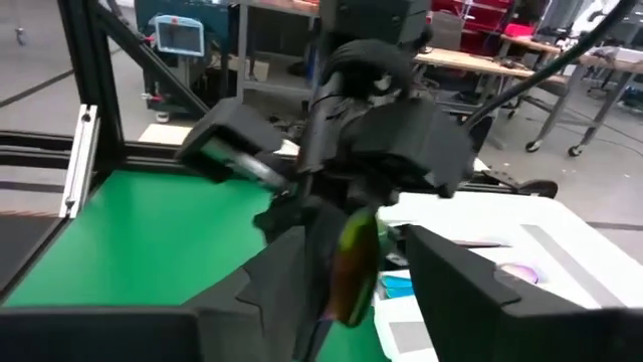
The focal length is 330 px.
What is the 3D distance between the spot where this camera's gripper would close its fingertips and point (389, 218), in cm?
38.3

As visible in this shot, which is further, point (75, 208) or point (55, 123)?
point (55, 123)

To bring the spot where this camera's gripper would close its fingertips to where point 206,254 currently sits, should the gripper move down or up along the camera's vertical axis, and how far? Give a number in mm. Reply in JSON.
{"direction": "down", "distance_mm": 68}

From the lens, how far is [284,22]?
97.98 inches

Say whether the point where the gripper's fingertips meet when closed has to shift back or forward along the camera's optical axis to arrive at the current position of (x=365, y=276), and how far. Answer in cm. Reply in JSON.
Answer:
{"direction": "forward", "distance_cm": 4.6}

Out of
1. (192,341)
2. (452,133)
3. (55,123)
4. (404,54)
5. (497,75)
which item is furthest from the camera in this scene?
(497,75)

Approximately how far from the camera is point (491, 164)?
9.367 ft

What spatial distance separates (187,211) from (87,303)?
0.161m

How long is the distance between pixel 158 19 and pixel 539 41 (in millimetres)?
3690

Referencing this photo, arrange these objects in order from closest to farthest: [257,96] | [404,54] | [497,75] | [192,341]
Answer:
[192,341]
[404,54]
[257,96]
[497,75]

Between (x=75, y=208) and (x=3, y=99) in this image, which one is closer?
(x=75, y=208)

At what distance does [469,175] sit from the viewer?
179 millimetres

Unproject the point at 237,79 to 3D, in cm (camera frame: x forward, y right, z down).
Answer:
(243.2, -63.8, -76.7)

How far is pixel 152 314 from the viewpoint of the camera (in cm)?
3.5

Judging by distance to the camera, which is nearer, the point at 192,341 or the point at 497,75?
the point at 192,341

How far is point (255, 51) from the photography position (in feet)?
8.457

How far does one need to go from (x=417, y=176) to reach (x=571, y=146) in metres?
4.295

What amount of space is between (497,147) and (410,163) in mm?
3514

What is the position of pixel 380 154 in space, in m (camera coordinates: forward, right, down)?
(0.169, 0.030, -0.014)

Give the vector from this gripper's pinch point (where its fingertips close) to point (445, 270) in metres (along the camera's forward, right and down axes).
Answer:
(-0.032, 0.019, 0.002)

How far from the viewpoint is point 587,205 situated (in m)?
2.506

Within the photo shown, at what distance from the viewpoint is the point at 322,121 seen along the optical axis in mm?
208

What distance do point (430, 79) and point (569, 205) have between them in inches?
69.10

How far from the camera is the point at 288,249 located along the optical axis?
8.5 centimetres

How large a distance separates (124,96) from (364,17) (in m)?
3.038

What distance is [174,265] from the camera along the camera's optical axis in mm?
364

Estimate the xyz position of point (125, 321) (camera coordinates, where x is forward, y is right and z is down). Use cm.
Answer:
(3.5, -2.1, 1.5)
